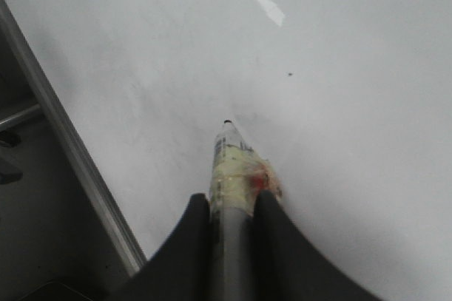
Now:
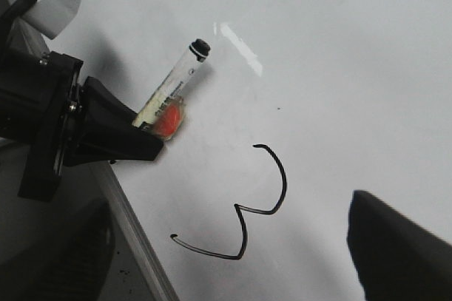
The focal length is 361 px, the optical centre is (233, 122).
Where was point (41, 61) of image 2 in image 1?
moved
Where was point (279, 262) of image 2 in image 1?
hidden
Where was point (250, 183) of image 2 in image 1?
hidden
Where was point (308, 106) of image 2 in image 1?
[327, 65]
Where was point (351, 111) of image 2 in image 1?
[393, 69]
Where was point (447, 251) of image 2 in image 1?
on the gripper
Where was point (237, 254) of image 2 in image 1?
hidden
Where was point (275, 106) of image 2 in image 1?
[281, 68]
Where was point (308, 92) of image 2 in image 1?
[326, 45]
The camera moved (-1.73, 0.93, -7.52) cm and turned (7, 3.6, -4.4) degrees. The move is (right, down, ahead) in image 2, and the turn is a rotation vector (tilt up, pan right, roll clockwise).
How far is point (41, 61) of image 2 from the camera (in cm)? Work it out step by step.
Same point in image 1: it moved, so can't triangulate
Estimated depth ≈ 24.9 cm
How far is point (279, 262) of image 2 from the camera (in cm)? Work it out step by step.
Same point in image 1: hidden, so can't triangulate
Estimated depth ≈ 26.4 cm
